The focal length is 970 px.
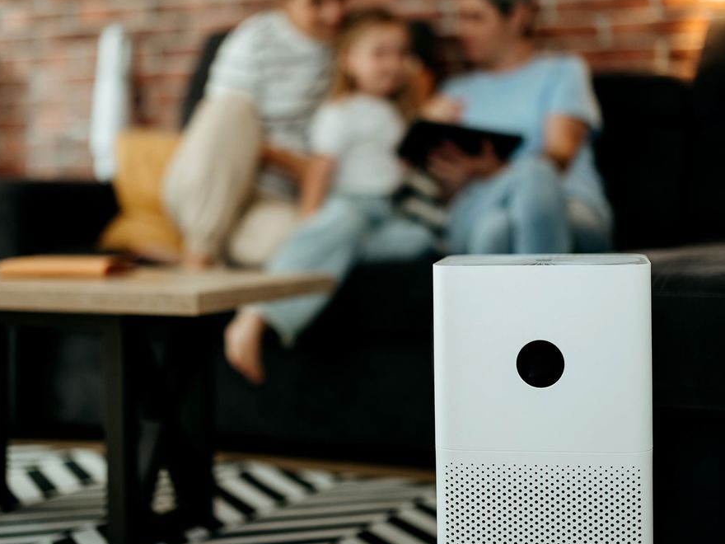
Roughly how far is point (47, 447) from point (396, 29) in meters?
1.17

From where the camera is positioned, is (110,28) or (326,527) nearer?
(326,527)

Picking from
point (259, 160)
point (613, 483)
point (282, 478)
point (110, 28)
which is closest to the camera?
point (613, 483)

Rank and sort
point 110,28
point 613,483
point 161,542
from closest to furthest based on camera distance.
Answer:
point 613,483
point 161,542
point 110,28

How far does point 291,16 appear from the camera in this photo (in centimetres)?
236

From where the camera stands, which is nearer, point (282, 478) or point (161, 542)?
point (161, 542)

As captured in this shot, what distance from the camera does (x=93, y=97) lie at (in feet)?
9.53

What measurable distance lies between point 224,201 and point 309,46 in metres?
0.52

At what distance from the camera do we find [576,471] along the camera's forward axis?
0.92 m

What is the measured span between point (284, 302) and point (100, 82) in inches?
53.7

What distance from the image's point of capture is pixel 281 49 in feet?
7.64

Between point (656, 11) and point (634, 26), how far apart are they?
0.19 ft

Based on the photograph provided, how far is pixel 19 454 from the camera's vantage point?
1.94 meters

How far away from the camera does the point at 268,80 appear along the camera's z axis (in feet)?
7.63

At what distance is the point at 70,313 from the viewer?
51.4 inches

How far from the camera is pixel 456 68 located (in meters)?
2.50

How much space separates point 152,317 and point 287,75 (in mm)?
1109

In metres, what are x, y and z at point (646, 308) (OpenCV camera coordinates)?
(0.26, 0.03, 0.91)

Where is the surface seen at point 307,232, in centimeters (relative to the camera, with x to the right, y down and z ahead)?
(-10, -7, 181)

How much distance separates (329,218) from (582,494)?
3.28 ft

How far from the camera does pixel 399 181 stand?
205 cm

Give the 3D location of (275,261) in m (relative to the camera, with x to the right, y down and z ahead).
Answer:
(-0.16, -0.02, 1.83)

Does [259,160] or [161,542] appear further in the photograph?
[259,160]
